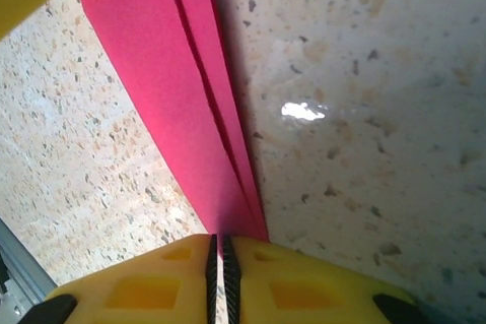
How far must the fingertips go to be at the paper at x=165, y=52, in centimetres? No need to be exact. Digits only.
5

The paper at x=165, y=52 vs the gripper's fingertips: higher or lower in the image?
higher

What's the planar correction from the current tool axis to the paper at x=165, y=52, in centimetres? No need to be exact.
1 to the left, 5 up

